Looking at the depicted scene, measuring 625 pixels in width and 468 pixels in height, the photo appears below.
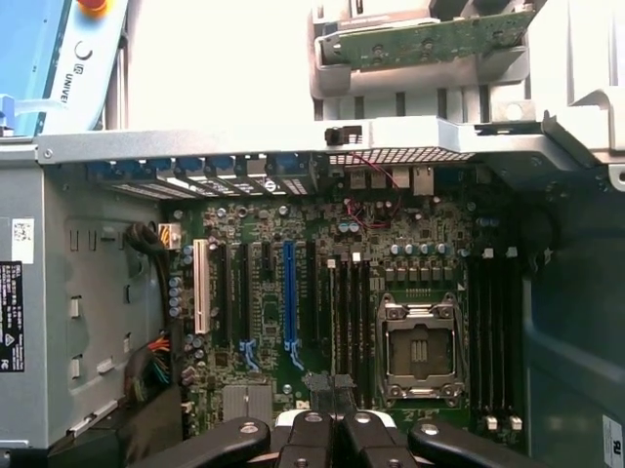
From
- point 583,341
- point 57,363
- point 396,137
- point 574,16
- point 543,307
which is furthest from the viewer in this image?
point 574,16

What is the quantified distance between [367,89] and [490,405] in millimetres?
314

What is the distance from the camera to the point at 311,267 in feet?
1.15

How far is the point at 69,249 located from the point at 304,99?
9.64 inches

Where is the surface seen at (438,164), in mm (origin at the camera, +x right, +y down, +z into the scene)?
(106, -62, 321)

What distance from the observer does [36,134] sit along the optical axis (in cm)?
36.4

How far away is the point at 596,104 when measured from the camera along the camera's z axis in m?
0.21

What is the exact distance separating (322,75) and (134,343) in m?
0.28

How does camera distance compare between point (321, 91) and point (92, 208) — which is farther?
point (321, 91)

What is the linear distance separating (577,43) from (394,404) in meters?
0.39

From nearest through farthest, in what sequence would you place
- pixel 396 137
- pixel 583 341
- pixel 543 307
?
1. pixel 396 137
2. pixel 583 341
3. pixel 543 307

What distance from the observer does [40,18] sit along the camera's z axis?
0.36m

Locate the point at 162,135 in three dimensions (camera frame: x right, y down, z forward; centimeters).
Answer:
(-8.2, -5.7, 21.2)

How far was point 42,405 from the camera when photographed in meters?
0.22

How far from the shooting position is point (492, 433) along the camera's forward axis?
342 mm

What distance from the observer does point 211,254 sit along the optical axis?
362 millimetres

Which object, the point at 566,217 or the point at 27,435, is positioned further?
the point at 566,217

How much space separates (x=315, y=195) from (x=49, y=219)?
20.9 cm

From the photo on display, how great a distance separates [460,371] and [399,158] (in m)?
0.20

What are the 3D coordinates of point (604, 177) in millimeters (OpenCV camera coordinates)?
(158, -33, 204)

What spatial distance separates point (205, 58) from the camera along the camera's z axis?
382 mm

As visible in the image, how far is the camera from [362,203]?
35.2 cm

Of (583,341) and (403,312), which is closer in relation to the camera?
(583,341)
